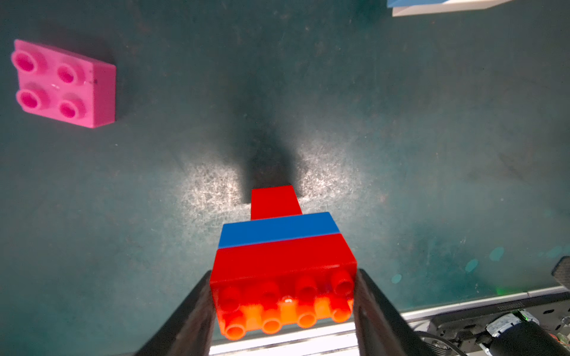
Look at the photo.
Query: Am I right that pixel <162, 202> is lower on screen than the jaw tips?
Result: no
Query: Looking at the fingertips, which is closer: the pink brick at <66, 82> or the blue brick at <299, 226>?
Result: the blue brick
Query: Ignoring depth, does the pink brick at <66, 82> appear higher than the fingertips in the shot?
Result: yes
